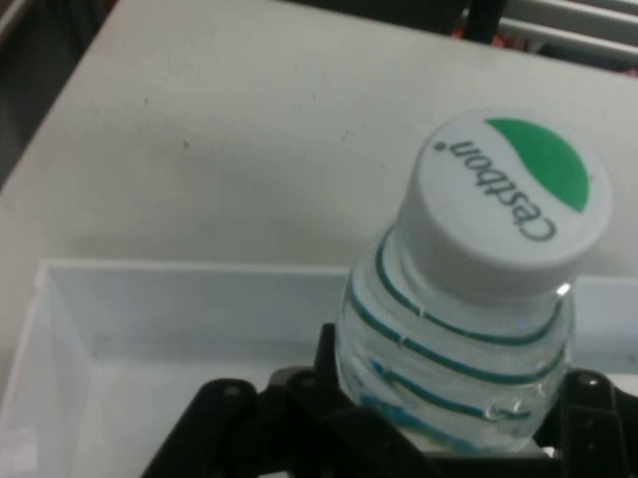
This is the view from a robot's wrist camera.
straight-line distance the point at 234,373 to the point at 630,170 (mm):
298
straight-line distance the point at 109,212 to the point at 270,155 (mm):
109
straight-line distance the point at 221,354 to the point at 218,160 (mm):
145
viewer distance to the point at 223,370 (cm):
32.1
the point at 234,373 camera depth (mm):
320
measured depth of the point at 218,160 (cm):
41.6
